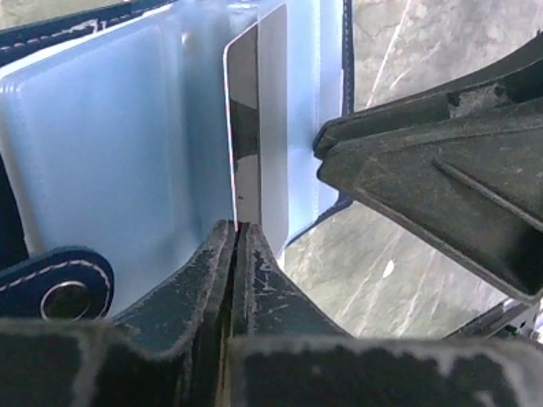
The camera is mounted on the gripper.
The straight-line distance between the gripper tips and the card holder seen at (45, 288) is 6.2 cm.
The grey credit card seen at (255, 56) appears at a camera distance of 16.1 cm.
